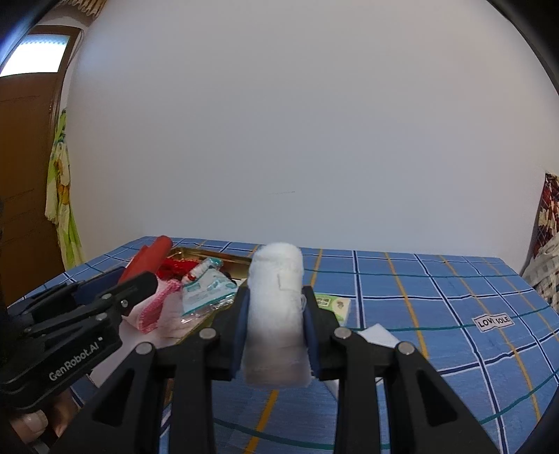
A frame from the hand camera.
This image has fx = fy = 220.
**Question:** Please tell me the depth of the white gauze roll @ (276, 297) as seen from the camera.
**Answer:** About 11.1 cm

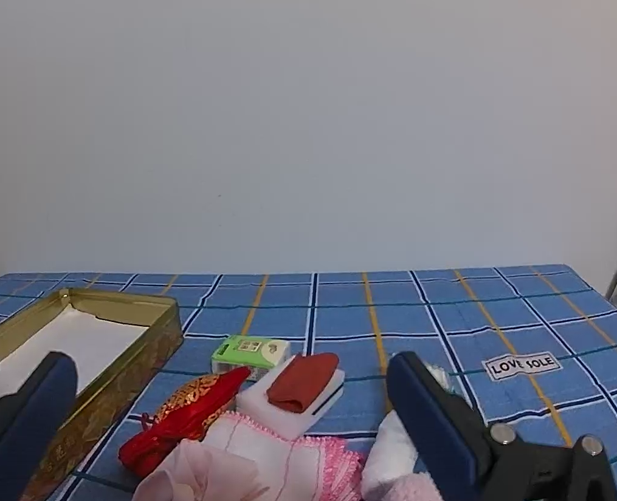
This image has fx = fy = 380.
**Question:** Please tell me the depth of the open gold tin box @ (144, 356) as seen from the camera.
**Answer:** About 34.2 cm

